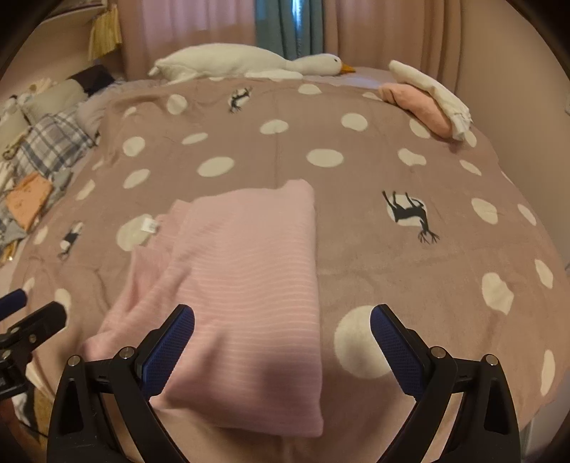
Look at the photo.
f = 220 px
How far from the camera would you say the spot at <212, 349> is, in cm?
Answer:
14 centimeters
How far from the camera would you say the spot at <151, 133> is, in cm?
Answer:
49 centimeters
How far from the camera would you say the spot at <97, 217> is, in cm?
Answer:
31 centimeters
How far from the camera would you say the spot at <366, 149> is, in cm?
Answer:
40 centimeters
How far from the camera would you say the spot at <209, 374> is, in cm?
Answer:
13 centimeters
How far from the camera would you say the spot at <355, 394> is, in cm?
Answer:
14 centimeters
